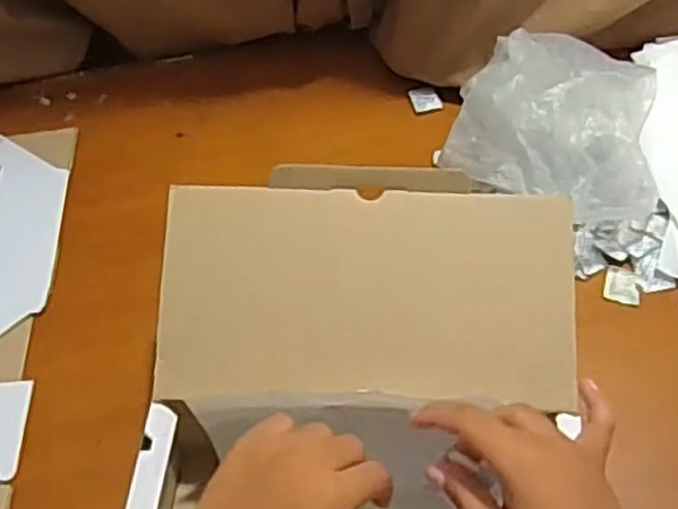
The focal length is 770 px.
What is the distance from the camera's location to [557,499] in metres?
0.38

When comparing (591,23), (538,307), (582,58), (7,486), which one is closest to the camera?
(538,307)

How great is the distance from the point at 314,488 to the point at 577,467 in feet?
0.44

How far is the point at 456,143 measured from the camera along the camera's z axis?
0.67m

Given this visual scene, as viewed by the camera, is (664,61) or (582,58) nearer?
(582,58)

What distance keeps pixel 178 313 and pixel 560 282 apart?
0.848 feet

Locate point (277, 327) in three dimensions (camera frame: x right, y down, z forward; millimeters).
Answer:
(-41, 49, 537)

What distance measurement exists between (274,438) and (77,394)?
0.860 ft

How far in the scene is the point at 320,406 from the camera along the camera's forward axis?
51.5 cm

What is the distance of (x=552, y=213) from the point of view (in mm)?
509

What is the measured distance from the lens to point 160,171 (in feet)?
2.50

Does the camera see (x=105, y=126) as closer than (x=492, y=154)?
No

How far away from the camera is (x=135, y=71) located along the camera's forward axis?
0.86 meters

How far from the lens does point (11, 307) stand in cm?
68.1

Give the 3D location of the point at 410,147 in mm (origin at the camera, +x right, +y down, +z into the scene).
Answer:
(70, -105, 750)

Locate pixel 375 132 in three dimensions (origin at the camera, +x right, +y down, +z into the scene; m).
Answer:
(0.037, -0.123, 0.774)

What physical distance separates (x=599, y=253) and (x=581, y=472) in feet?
1.09

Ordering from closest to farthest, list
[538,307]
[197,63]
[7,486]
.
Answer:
[538,307] < [7,486] < [197,63]

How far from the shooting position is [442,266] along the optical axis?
52.9 centimetres

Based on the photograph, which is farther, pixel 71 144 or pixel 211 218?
pixel 71 144

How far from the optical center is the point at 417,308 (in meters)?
0.53

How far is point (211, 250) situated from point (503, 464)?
24.8cm

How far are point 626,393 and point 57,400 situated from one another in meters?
0.45
